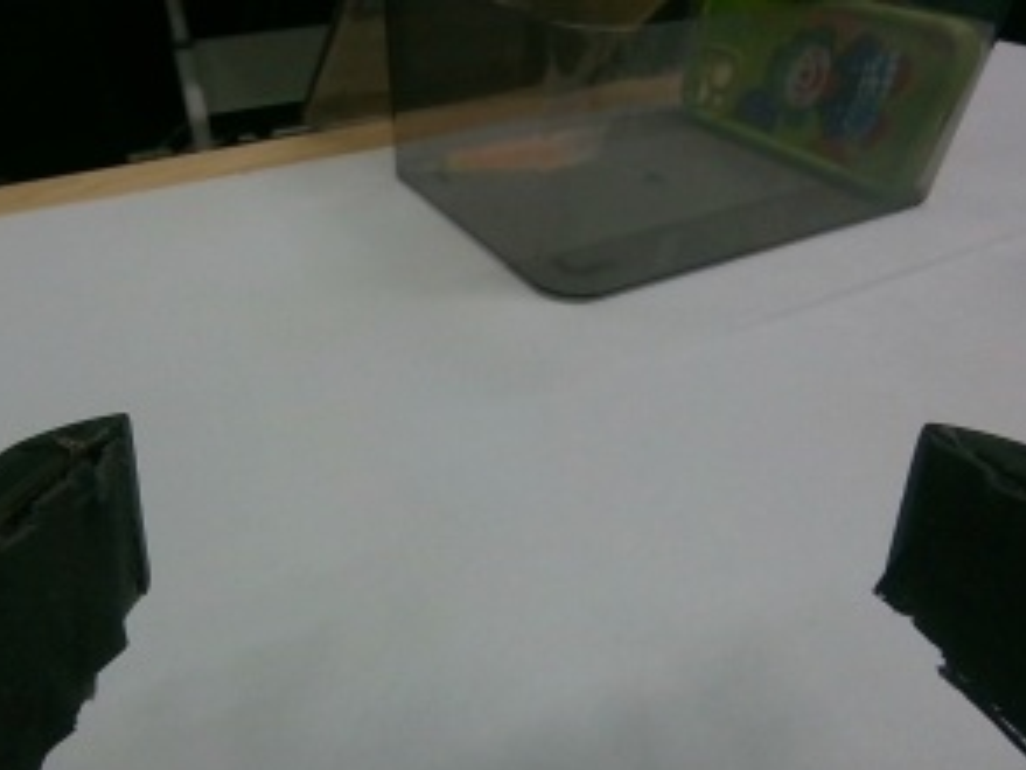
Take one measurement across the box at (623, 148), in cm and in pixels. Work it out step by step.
Physical span ~ 25.3 cm
Opposite edges: (397, 148), (943, 148)
Apparent span = 943 - 397 = 546 px
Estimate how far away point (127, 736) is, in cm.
16.2
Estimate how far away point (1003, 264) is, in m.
0.32
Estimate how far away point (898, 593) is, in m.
0.09
